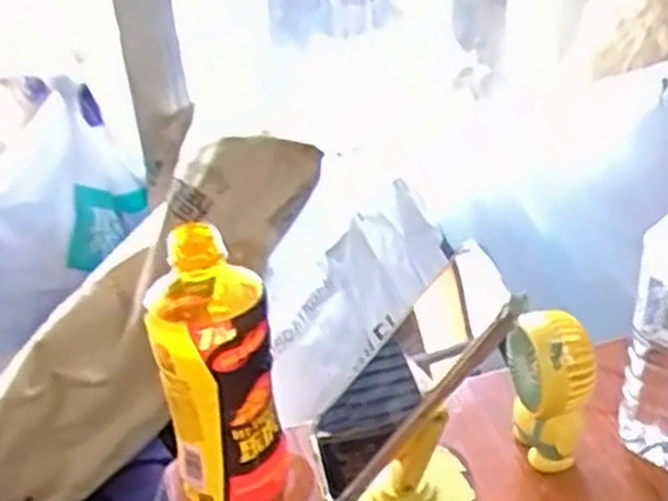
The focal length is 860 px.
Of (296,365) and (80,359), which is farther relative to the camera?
(80,359)

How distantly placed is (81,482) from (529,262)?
591 mm

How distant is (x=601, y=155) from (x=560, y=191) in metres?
0.080

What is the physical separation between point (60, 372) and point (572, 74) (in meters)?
0.812

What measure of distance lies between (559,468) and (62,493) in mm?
523

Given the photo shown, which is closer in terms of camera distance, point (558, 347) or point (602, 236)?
point (558, 347)

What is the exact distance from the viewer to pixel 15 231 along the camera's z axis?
1226 mm

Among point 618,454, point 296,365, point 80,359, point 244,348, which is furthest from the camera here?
point 80,359

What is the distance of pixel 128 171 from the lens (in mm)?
1223

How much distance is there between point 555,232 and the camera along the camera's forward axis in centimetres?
108.8

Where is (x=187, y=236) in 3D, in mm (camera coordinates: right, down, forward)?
(-81, -7, 492)

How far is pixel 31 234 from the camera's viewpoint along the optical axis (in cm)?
123.0

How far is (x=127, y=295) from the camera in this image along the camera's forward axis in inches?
33.46

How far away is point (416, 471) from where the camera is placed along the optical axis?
1.753 feet

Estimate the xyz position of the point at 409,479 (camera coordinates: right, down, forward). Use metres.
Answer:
(0.048, 0.145, 0.540)

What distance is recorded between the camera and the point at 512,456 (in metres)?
0.583

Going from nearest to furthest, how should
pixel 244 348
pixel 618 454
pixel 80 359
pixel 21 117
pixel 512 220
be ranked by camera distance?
pixel 244 348 → pixel 618 454 → pixel 80 359 → pixel 512 220 → pixel 21 117

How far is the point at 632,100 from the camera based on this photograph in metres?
1.088

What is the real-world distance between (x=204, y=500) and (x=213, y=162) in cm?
37.8

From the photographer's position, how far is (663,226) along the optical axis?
511 mm

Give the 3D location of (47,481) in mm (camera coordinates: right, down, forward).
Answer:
(-274, 223, 853)

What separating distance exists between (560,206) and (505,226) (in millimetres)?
80

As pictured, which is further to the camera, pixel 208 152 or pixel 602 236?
pixel 602 236
